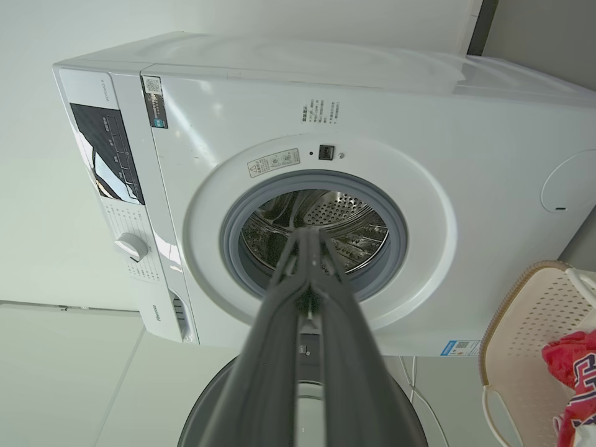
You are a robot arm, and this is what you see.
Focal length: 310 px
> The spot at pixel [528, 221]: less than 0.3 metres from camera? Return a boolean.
False
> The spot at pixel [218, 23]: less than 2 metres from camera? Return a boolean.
True
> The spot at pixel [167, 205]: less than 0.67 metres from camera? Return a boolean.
True
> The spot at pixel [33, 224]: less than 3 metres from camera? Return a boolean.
True
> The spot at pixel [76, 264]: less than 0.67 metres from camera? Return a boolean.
False
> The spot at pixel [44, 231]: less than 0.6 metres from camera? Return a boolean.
False
